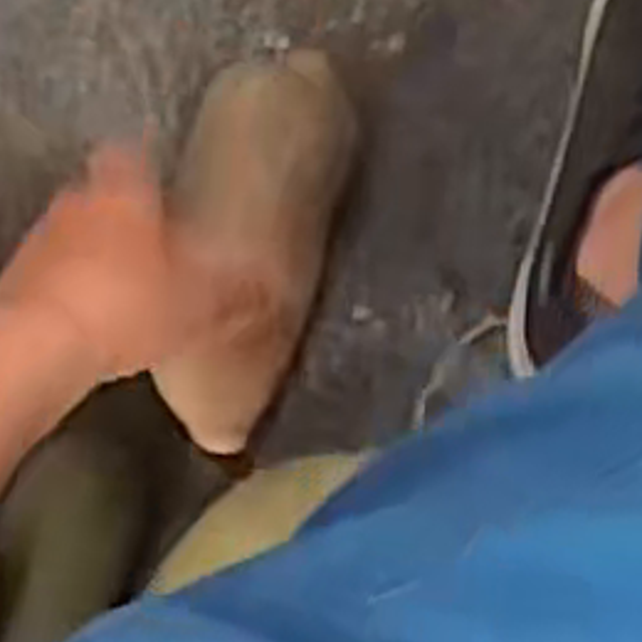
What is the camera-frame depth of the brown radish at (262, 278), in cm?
62.7
